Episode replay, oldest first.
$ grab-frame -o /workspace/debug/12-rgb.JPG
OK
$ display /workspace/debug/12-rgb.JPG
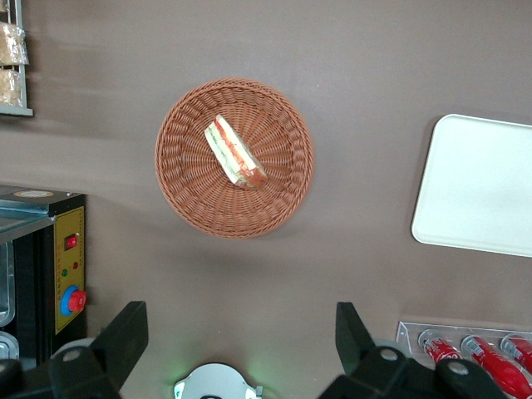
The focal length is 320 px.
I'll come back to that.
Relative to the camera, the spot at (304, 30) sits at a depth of 60.3cm.
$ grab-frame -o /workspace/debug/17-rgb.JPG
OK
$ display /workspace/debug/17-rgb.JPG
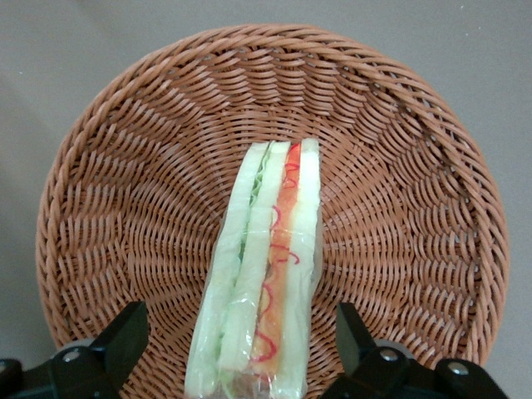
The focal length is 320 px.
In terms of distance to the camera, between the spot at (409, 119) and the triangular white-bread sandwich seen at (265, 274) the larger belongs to the spot at (409, 119).
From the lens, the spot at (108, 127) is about 21.0cm away.
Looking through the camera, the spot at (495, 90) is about 22.9cm away.
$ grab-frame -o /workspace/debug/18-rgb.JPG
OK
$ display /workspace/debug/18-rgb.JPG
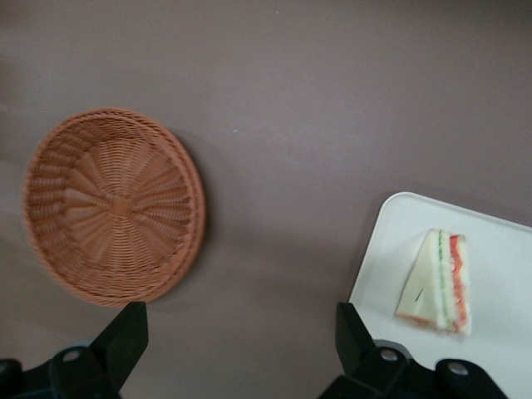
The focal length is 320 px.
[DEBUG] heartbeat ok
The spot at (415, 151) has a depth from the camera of 46.1cm.
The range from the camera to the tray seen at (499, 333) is 46.3cm.
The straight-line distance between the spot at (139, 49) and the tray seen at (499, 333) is 68.6cm.
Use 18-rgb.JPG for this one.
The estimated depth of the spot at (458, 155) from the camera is 45.4cm.
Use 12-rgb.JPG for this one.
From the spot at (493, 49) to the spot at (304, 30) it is 36.2cm.
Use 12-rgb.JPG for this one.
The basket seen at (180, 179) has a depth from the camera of 63.3cm.
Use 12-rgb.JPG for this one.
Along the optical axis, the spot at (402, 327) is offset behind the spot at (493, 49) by 10.6cm.
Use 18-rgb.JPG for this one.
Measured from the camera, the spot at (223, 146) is 49.6cm away.
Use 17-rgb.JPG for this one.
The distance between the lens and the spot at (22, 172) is 26.7cm.
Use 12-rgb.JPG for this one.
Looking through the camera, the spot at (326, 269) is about 69.3cm away.
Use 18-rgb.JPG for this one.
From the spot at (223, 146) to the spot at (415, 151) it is 28.4cm.
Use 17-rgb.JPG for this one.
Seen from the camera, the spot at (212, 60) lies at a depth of 19.7cm.
